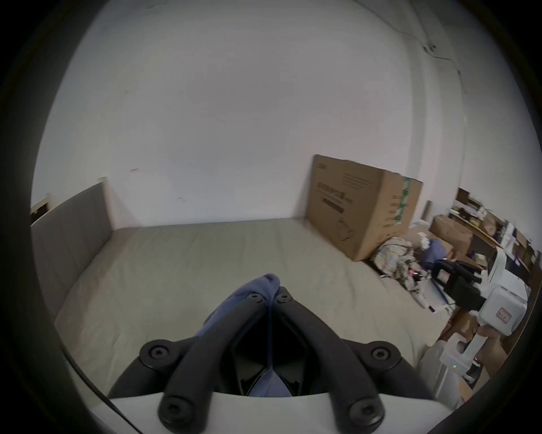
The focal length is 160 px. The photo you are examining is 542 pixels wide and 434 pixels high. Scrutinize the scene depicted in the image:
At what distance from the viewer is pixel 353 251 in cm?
77.2

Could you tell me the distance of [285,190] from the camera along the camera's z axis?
1143 mm

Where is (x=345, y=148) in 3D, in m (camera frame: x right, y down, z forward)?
(0.602, -0.562, 1.142)

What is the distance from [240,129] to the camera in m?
0.874

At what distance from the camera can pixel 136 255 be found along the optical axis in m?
0.630

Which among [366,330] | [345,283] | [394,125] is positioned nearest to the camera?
[366,330]

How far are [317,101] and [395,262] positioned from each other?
1.139 meters

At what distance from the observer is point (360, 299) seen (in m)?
0.527

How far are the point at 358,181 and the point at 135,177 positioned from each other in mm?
1321

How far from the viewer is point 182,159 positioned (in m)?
0.839

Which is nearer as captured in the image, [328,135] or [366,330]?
[366,330]

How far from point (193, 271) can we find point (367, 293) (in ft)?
2.480

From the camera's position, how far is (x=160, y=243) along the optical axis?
75.8 centimetres

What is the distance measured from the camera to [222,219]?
108.0cm

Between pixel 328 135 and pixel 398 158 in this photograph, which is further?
pixel 398 158

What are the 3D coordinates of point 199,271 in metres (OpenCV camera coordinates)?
(-0.309, 0.232, 0.619)

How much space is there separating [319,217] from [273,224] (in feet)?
1.053

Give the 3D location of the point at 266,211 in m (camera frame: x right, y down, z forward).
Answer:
(-0.037, -0.045, 1.167)

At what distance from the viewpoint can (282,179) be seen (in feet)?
3.609

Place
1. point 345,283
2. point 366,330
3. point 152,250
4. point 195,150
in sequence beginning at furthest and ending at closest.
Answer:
point 195,150 → point 152,250 → point 345,283 → point 366,330

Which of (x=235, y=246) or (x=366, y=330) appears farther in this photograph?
(x=235, y=246)

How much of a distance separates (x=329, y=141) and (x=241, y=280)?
110.3cm

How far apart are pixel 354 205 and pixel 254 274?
0.602m
